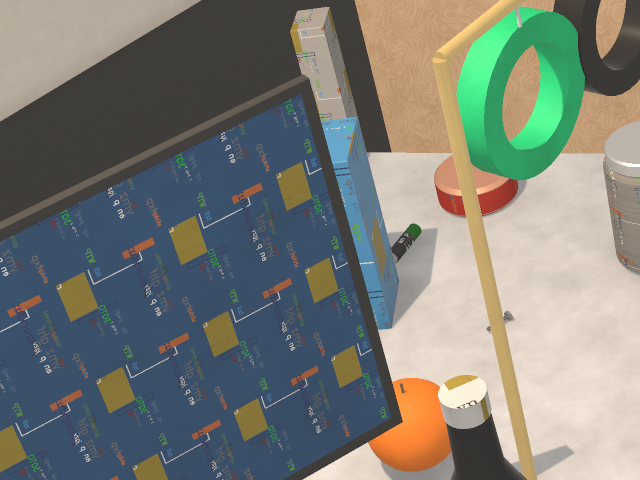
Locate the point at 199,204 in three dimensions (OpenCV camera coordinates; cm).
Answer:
(-8.2, -2.4, 105.5)

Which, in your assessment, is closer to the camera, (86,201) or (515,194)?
(86,201)

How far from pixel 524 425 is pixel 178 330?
0.861 ft

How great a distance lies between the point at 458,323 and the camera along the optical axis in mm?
1466

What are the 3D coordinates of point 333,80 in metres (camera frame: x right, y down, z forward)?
(0.014, -0.170, 1.643)

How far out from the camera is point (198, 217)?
105.9cm

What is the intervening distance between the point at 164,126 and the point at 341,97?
7.314 ft

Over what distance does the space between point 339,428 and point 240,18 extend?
10.233 ft

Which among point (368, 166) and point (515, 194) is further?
point (515, 194)

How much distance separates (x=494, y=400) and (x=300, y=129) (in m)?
0.408

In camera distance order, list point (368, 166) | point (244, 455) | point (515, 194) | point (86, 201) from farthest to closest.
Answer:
point (515, 194) > point (368, 166) > point (244, 455) > point (86, 201)

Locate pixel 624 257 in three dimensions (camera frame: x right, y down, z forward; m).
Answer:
(0.288, 0.017, 1.459)

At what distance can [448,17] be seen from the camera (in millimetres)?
1937

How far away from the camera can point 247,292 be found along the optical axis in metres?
1.107

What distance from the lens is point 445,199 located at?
62.95 inches

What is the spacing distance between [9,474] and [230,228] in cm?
23.0

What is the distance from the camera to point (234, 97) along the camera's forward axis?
12.723ft

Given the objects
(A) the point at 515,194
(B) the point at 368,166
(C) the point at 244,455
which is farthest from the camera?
(A) the point at 515,194

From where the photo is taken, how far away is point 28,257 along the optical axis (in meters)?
1.008

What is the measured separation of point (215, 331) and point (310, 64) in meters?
0.588

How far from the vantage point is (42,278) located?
1020 mm

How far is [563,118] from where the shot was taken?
107.1 cm
